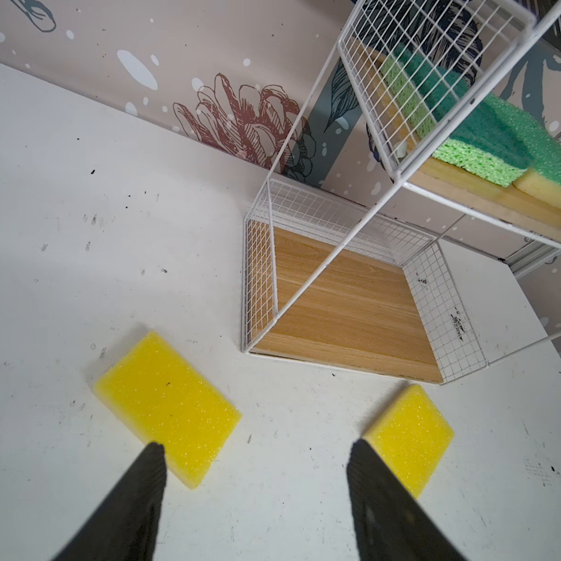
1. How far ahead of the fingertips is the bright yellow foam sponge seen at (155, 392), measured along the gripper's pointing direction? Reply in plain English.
The gripper's remaining advance to be level with the bright yellow foam sponge seen at (155, 392) is 14.2cm.
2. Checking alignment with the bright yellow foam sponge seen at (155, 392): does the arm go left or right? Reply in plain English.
For alignment with the bright yellow foam sponge seen at (155, 392), the direction of travel is left.
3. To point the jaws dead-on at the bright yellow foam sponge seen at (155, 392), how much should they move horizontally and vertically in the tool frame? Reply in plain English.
In the end effector's frame, pointing the fingers straight at the bright yellow foam sponge seen at (155, 392) calls for a shift of 8.4cm left and 12.2cm down.
